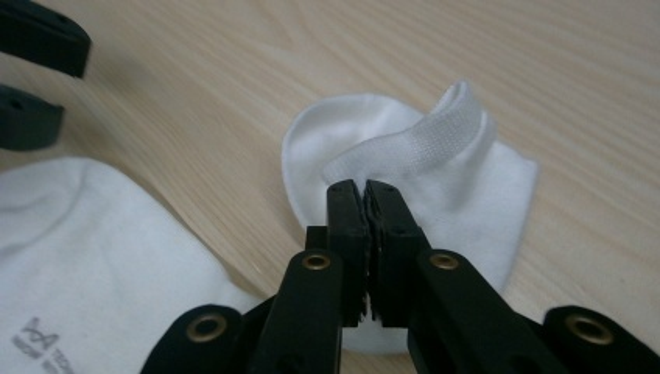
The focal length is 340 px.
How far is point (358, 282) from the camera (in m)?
0.08
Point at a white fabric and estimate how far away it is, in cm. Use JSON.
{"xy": [484, 194], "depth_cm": 13.0}
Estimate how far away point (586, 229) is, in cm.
14.1
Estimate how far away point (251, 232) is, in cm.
14.1
